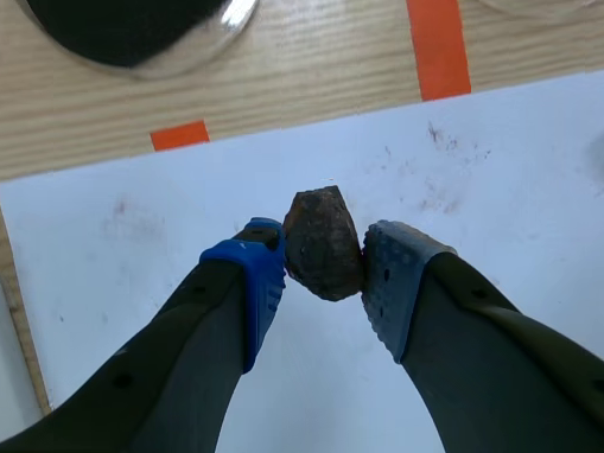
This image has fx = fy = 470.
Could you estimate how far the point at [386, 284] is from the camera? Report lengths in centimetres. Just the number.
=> 12.9
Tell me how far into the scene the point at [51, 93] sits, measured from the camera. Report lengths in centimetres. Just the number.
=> 16.6
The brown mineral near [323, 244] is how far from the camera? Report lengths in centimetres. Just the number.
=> 13.4
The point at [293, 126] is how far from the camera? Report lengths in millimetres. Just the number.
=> 177
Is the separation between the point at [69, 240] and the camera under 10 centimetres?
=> No.
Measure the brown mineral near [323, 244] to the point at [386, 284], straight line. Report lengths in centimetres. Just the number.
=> 2.1
